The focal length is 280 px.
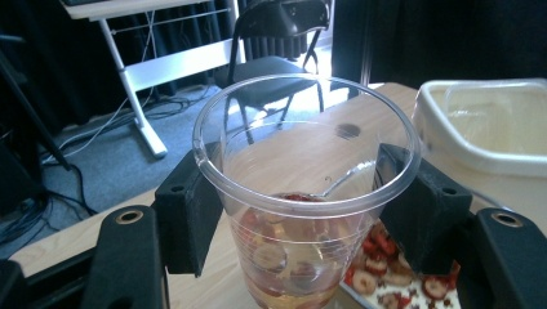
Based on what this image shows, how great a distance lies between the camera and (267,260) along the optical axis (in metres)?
0.086

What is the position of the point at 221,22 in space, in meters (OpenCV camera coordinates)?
(-0.373, -0.946, 1.989)

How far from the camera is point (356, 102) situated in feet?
0.365

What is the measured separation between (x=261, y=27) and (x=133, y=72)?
1.038 meters

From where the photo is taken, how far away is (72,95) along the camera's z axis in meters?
1.720

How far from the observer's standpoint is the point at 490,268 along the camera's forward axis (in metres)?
0.057

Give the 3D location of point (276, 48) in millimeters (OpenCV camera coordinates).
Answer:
(26, -865, 2264)

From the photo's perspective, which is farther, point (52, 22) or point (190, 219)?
point (52, 22)

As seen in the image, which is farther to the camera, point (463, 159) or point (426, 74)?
point (426, 74)

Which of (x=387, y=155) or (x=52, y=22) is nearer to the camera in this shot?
(x=387, y=155)

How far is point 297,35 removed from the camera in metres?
1.021

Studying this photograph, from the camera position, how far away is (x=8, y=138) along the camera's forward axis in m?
1.242

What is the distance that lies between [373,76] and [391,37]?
219mm

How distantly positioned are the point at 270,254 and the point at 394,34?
171.8cm

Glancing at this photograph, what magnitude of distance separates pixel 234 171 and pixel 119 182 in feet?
4.881

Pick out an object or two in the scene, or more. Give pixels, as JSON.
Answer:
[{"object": "clear plastic cup", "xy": [303, 193]}]

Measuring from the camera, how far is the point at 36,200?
128.9cm

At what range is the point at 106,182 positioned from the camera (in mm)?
1405
